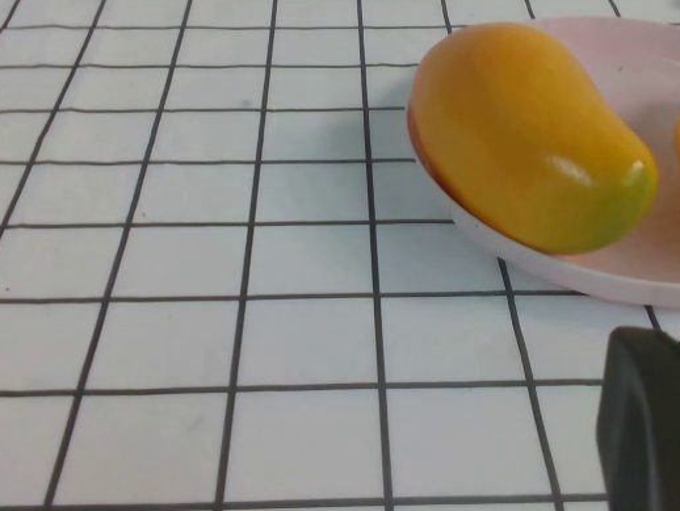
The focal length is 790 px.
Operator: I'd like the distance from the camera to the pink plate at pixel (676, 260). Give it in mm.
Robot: ~297 mm.
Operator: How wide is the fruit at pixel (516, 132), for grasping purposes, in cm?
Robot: ~6.3 cm.
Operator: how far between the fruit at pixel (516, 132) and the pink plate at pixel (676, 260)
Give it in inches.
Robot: ~3.3 in.
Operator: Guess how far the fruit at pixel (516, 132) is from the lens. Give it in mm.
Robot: ~267 mm.
